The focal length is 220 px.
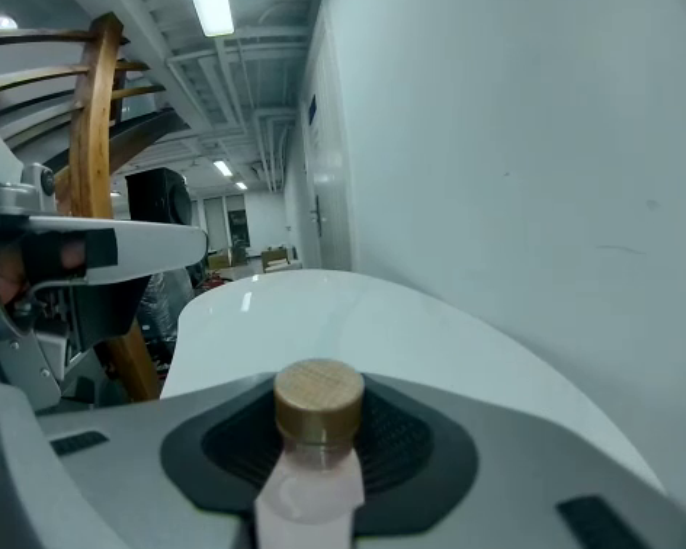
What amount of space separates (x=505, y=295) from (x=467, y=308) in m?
0.085

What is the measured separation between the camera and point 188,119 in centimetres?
135.8

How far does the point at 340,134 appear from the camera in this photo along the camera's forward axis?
30.38 inches

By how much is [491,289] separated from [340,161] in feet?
2.492

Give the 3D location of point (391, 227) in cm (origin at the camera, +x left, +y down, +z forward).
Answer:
(-13.0, -12.4, 57.1)

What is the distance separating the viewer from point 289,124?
5.861 feet

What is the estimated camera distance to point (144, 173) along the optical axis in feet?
4.067

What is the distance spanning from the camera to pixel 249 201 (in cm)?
298.6

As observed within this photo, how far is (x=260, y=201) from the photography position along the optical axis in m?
3.026

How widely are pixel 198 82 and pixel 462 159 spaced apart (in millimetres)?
1961

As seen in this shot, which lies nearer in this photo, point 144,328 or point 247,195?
point 144,328

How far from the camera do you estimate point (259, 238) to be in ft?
10.388

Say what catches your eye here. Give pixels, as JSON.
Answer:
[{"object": "bottle", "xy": [308, 514]}]

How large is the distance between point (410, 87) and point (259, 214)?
3.097 m

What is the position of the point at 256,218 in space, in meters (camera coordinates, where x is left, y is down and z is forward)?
(1.293, -0.843, 3.076)

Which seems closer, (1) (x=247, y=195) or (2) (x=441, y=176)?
(2) (x=441, y=176)

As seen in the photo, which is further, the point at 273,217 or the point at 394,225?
the point at 273,217

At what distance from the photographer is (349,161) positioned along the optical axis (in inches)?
29.70
